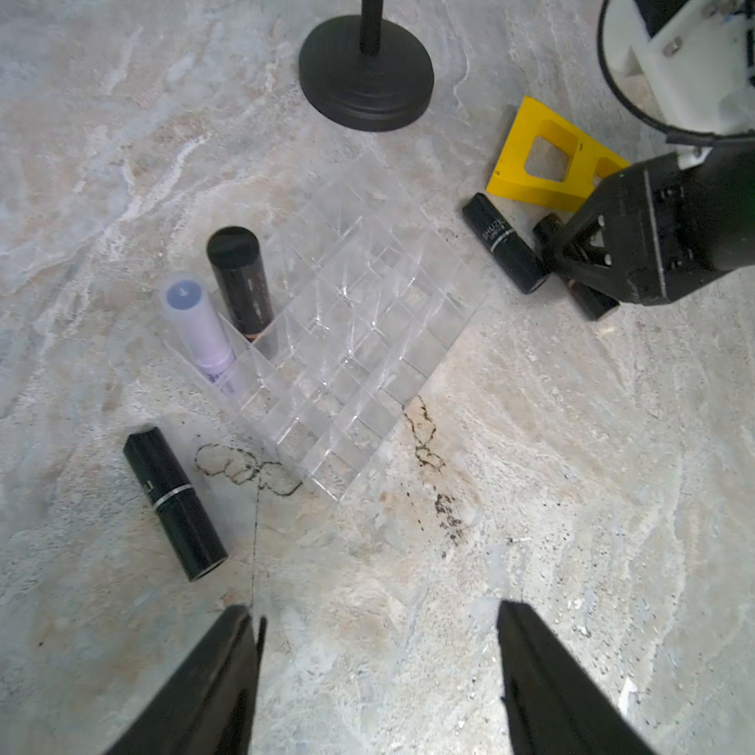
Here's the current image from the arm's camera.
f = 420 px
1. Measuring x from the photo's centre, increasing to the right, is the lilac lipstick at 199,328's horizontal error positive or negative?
negative
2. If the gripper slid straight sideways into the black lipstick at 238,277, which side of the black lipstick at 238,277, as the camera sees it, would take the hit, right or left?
right
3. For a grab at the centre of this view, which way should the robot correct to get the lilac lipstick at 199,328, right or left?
left
